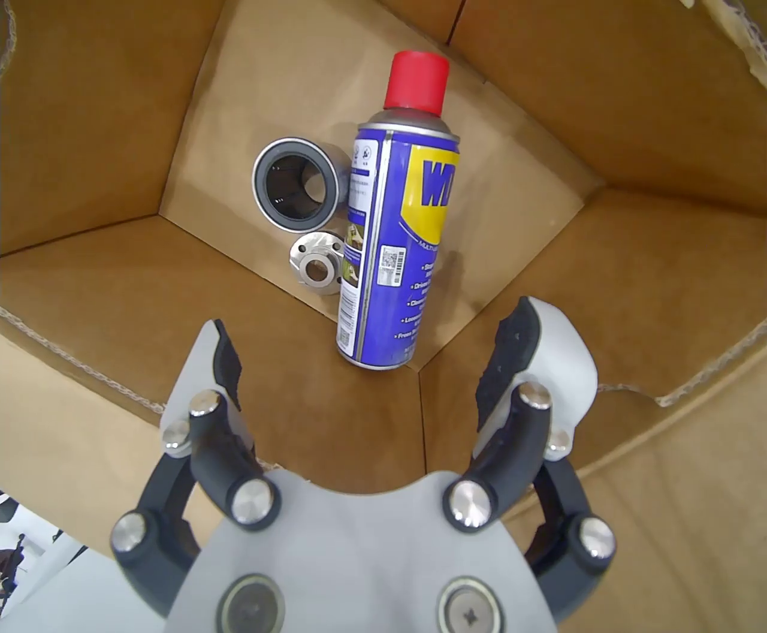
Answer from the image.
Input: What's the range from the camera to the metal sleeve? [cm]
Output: 20.3
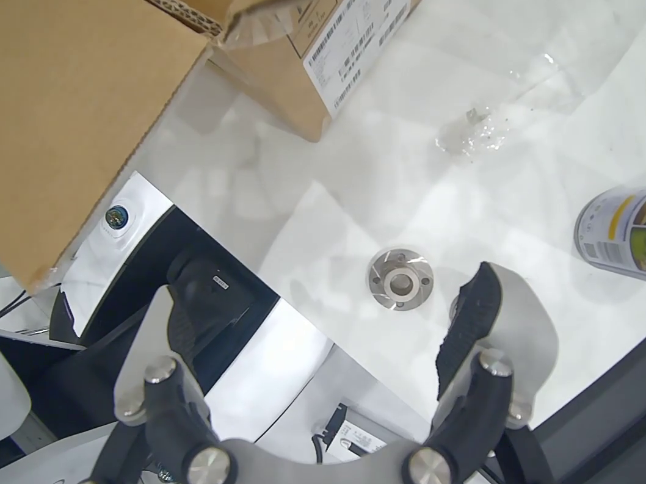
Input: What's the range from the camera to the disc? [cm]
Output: 25.2
